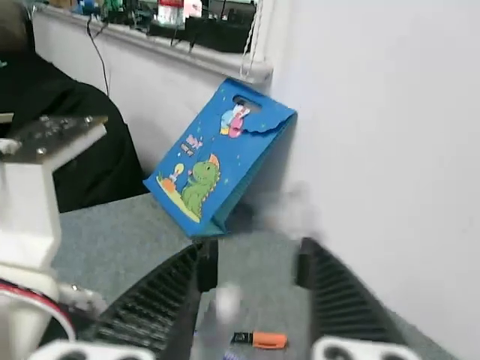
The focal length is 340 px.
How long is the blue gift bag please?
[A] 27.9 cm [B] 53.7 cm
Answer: [A]
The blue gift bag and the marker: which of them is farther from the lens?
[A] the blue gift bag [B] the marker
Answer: [A]
